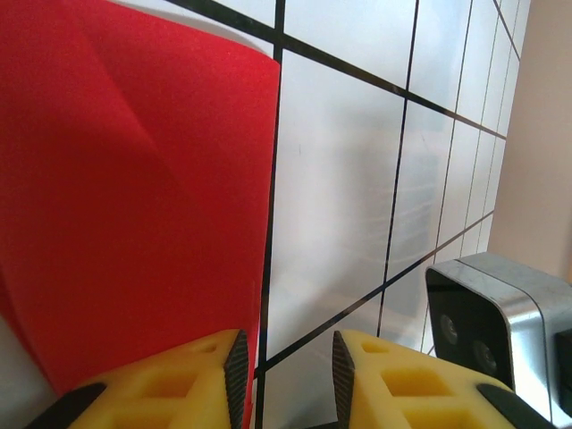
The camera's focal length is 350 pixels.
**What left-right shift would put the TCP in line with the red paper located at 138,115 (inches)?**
1.1 left

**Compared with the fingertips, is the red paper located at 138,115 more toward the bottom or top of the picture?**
top

